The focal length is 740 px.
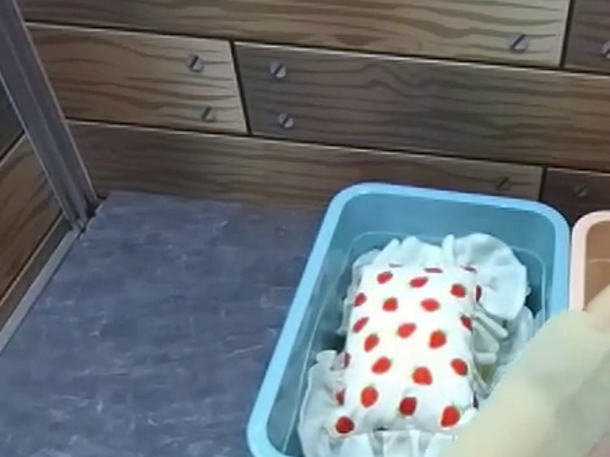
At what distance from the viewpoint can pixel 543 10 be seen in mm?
716

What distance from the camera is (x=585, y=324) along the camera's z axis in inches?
16.52

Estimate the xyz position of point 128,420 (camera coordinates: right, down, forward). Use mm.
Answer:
(-174, 195, 774)

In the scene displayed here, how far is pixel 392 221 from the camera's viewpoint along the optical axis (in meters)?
0.755

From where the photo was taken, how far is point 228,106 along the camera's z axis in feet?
2.956

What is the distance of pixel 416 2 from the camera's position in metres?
0.755

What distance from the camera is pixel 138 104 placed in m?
0.932

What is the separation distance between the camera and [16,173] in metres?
0.954

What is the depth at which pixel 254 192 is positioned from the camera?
3.259ft

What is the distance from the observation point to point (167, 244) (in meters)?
0.956
